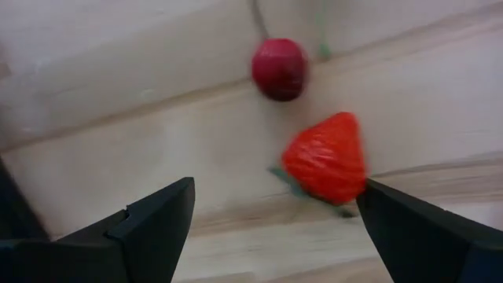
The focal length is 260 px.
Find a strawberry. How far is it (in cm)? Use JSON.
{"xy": [322, 157], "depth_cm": 8.8}
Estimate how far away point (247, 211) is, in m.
0.13
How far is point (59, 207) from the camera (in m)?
0.14
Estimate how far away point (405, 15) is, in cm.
9.3
